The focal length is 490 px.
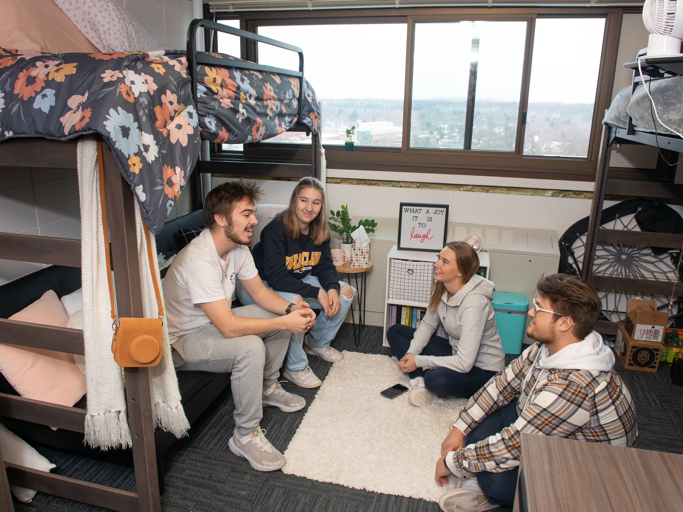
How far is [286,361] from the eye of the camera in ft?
8.73

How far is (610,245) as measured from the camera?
3.15 metres

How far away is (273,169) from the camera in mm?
3205

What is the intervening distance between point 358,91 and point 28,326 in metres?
2.67

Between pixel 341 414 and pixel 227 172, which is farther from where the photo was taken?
pixel 227 172

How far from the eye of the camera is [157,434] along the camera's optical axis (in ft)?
5.84

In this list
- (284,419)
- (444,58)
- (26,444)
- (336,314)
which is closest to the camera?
(26,444)

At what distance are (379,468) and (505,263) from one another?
5.33 feet

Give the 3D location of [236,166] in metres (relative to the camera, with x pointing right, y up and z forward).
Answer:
(-0.71, 0.61, 3.31)

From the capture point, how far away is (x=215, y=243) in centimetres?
211

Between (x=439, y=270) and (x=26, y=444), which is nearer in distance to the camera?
(x=26, y=444)

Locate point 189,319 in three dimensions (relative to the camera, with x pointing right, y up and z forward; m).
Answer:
(-0.65, -0.27, 2.09)

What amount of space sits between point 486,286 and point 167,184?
1572 millimetres

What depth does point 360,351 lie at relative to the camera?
3018 mm

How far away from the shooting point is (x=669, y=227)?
3.06m

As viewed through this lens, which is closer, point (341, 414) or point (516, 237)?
point (341, 414)

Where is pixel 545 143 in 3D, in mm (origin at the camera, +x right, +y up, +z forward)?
(1373, 762, 3338)

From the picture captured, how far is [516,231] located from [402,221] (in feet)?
2.70

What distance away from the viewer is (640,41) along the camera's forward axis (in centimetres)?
308

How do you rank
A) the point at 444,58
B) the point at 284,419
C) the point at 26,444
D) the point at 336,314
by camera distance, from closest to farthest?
1. the point at 26,444
2. the point at 284,419
3. the point at 336,314
4. the point at 444,58

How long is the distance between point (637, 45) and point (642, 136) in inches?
46.0

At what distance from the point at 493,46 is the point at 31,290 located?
3.02m

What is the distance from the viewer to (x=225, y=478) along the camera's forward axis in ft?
6.40
